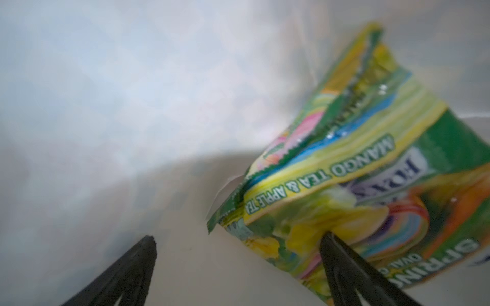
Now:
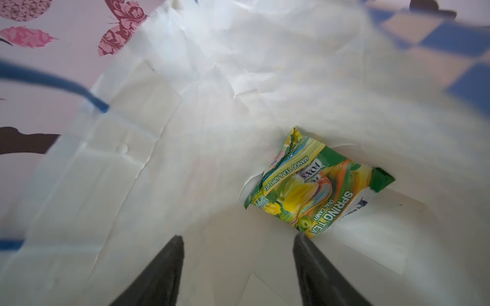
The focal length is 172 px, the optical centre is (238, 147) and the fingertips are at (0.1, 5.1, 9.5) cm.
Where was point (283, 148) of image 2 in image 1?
[316, 105]
